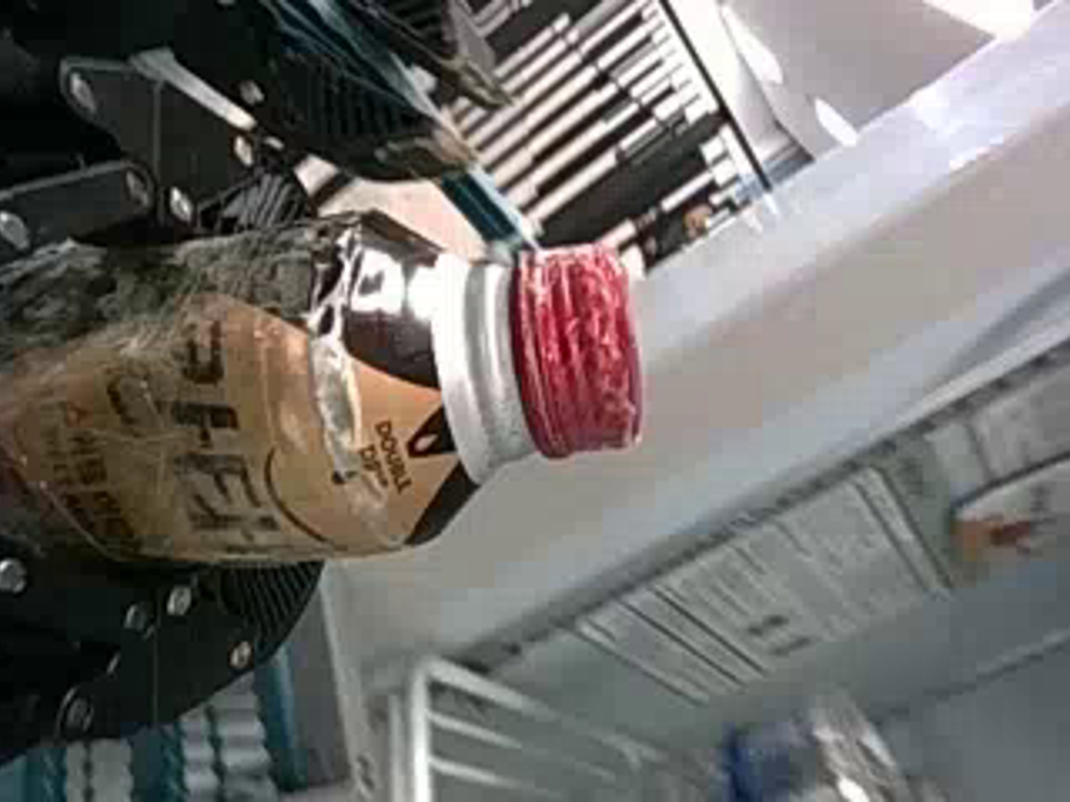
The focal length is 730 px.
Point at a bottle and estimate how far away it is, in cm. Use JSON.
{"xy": [259, 395], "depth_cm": 11.2}
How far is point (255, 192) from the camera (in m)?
0.15
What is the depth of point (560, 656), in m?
0.32
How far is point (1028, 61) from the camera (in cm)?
19.3
